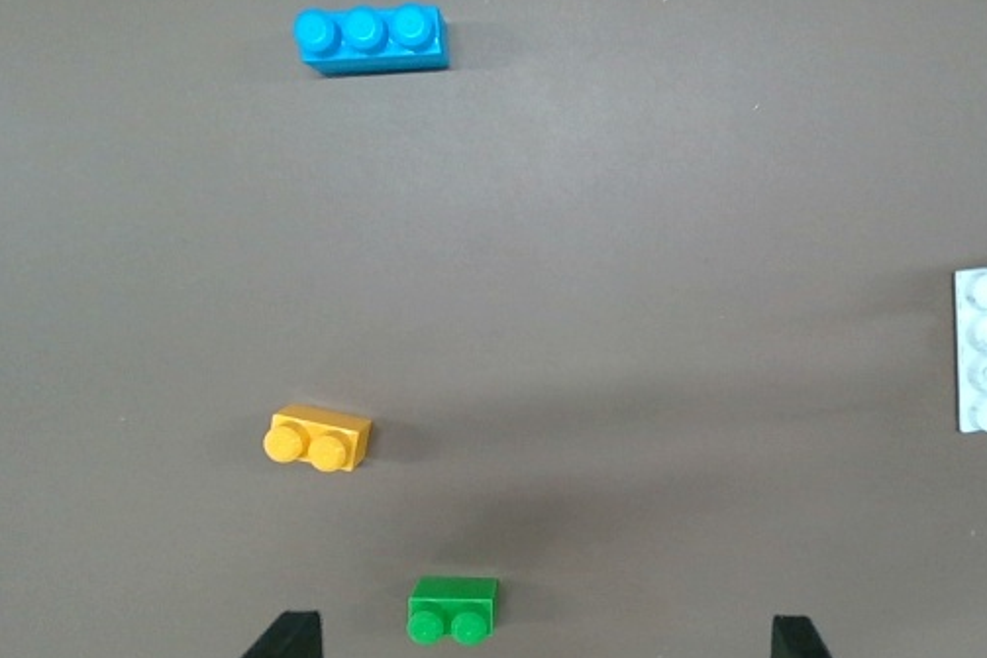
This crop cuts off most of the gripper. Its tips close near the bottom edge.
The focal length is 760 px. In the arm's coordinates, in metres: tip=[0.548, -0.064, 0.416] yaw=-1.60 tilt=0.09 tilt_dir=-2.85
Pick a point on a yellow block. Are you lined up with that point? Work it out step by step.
Yellow block: at (324, 438)
Where the gripper would land: (569, 332)
Offset right in the image ≈ -0.175 m
Offset up in the image ≈ -0.063 m
Image right, in the arm's axes = (cos(yaw), sin(yaw)) = (cos(-1.60), sin(-1.60)) = (-0.029, -1.000)
Image up, in the arm's axes = (-sin(yaw), cos(yaw)) = (1.000, -0.029)
Move = offset right × image right + offset up × image up = -0.175 × (-0.029, -1.000) + (-0.063) × (1.000, -0.029) = (-0.058, 0.177) m
New position = tip + move = (0.548, -0.064) + (-0.058, 0.177) = (0.490, 0.113) m
Length of the move = √((-0.058)² + 0.177²) = 0.186 m
Lined up (within 0.02 m)? 0.186 ≥ 0.02, so no
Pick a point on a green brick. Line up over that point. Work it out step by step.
Green brick: at (456, 609)
Where the gripper would land: (569, 332)
Offset right in the image ≈ -0.091 m
Offset up in the image ≈ -0.201 m
Image right, in the arm's axes = (cos(yaw), sin(yaw)) = (cos(-1.60), sin(-1.60)) = (-0.029, -1.000)
Image up, in the arm's axes = (-sin(yaw), cos(yaw)) = (1.000, -0.029)
Move = offset right × image right + offset up × image up = -0.091 × (-0.029, -1.000) + (-0.201) × (1.000, -0.029) = (-0.198, 0.097) m
New position = tip + move = (0.548, -0.064) + (-0.198, 0.097) = (0.350, 0.033) m
Length of the move = √((-0.198)² + 0.097²) = 0.220 m
Already lined up (within 0.02 m)? 0.220 ≥ 0.02, so no
